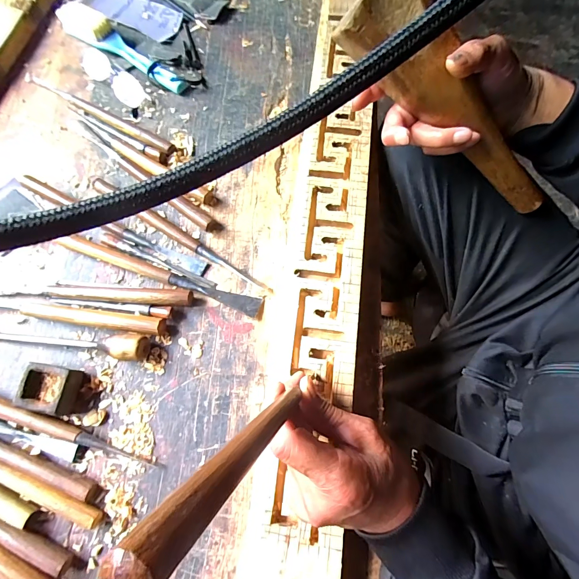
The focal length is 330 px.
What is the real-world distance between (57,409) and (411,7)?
473mm

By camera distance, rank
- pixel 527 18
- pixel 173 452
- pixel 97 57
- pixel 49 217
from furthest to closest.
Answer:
pixel 527 18, pixel 97 57, pixel 49 217, pixel 173 452

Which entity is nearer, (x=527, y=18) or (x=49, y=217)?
(x=49, y=217)

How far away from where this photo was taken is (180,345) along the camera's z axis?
364mm

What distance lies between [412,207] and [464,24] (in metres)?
1.145

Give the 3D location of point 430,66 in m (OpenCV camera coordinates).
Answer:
(0.119, -0.188, 0.278)

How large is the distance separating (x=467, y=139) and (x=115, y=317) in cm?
39.3

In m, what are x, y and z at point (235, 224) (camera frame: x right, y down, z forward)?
(-0.066, -0.079, 0.406)

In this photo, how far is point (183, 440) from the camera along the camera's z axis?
0.337 metres

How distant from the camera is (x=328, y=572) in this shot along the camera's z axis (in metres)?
0.274

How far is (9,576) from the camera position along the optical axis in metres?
0.293

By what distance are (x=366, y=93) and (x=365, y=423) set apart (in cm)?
29.2

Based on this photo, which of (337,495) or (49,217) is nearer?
(337,495)

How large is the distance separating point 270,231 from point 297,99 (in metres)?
0.206

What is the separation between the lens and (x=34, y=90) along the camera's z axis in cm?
47.7

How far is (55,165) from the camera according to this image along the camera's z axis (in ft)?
1.438

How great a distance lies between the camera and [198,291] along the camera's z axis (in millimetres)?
374

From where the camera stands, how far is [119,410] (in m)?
0.348

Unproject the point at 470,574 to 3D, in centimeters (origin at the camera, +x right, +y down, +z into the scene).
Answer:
(12.6, 19.8, 23.0)

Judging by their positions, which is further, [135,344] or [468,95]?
[135,344]

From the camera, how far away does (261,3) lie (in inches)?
20.48

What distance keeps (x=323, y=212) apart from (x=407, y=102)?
0.422 feet

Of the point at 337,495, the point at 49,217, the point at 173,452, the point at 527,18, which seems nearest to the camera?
the point at 337,495
